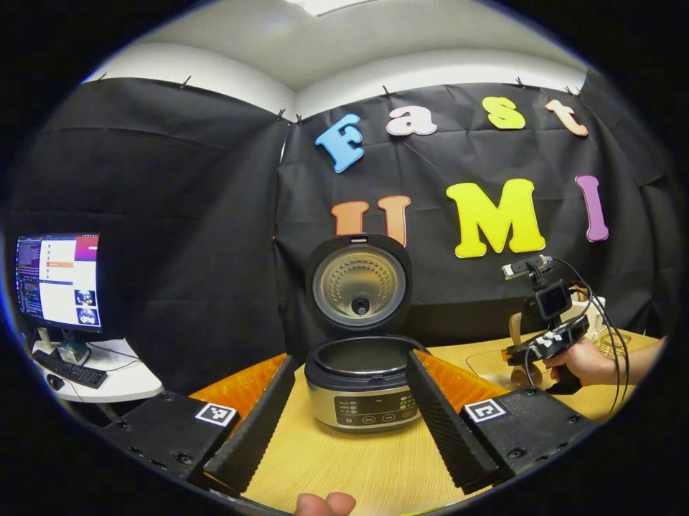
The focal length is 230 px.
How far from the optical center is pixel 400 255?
43.1 centimetres

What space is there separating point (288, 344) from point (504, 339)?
897 millimetres

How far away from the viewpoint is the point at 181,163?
0.644 m

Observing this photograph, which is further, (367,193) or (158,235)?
(367,193)

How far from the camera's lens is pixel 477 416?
0.053 meters

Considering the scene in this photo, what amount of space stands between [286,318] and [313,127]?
111.3cm

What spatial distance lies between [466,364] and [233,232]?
98.0cm

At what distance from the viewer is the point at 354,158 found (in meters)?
0.921

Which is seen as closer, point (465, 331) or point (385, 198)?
point (465, 331)

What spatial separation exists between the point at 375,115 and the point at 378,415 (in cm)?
121.4

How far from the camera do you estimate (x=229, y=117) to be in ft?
2.566

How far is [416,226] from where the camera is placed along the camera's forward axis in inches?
30.36

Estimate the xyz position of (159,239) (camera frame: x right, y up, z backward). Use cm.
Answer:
(-66.2, 8.0, -61.1)

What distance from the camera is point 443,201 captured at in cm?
72.7

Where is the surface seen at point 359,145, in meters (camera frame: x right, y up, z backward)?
(0.065, 0.576, -0.911)

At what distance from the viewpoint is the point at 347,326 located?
462mm

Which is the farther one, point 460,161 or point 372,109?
point 372,109
